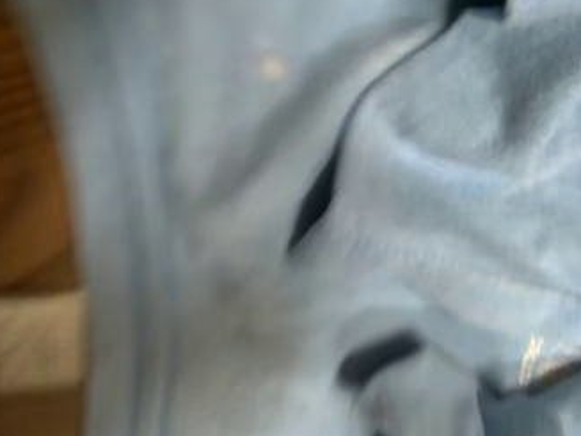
- I'd like to know which is nearer the camera: point [276, 41] or point [217, 385].
- Point [276, 41].
- Measure the straight-line distance from point [276, 41] to point [139, 79].
- 1.2 in.
- Depth to point [139, 79], please.
- 5.0 in.
